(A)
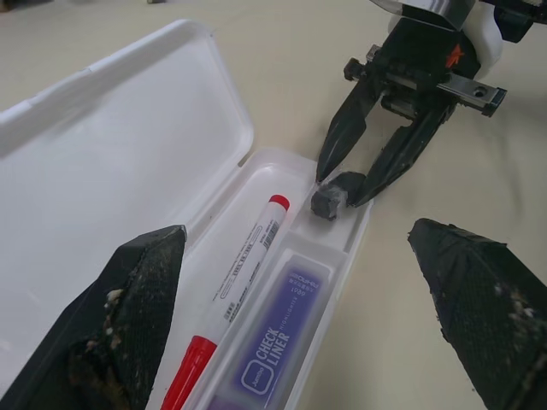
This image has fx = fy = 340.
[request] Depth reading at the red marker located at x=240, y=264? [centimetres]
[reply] Along the camera's viewing axis, the red marker located at x=240, y=264 is 18.8 centimeters out.
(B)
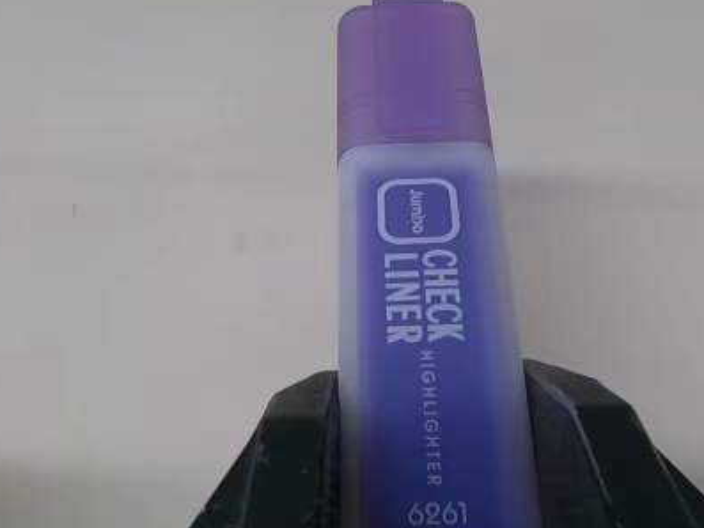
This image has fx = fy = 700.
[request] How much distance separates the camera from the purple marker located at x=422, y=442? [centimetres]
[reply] The image puts the purple marker located at x=422, y=442 at a depth of 8.3 centimeters.
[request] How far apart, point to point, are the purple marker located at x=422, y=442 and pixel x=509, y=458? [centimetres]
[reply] The segment joining the purple marker located at x=422, y=442 and pixel x=509, y=458 has a length of 1.1 centimeters.
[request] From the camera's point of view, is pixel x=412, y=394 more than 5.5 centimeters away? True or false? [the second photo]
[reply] true
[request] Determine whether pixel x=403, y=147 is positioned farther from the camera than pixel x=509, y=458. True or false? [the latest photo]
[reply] true
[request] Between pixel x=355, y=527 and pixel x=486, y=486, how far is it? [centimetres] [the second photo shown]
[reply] From pixel x=486, y=486 to pixel x=355, y=527 it is 1.6 centimeters.
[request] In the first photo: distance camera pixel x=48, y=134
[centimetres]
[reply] Looking through the camera, pixel x=48, y=134 is about 13.7 centimeters away.
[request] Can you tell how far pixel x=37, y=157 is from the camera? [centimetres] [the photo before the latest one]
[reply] Pixel x=37, y=157 has a depth from the camera of 13.5 centimeters.
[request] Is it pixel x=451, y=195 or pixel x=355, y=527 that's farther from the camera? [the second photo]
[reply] From the camera's viewpoint, the farther of pixel x=451, y=195 and pixel x=355, y=527 is pixel x=451, y=195.
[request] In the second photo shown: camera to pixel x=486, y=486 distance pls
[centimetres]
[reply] The image puts pixel x=486, y=486 at a depth of 8.0 centimeters.
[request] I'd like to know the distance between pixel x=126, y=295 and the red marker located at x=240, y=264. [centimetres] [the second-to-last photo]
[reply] The distance separating pixel x=126, y=295 and the red marker located at x=240, y=264 is roughly 12.5 centimeters.
